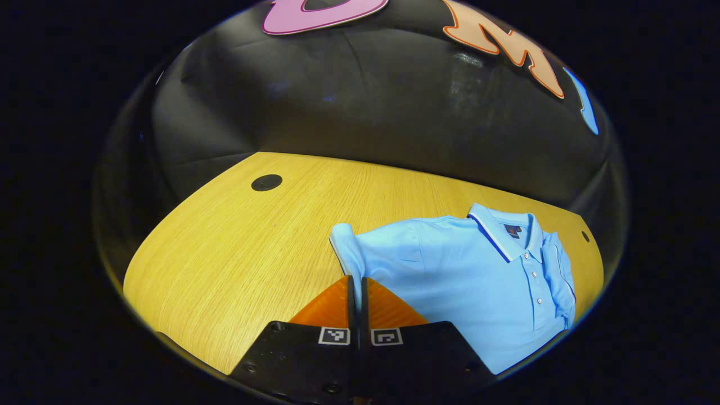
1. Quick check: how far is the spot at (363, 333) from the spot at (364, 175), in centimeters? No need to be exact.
26 centimeters
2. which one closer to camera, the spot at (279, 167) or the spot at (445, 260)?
the spot at (445, 260)
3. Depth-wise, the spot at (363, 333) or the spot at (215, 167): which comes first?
the spot at (363, 333)
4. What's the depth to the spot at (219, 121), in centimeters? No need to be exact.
28 centimeters
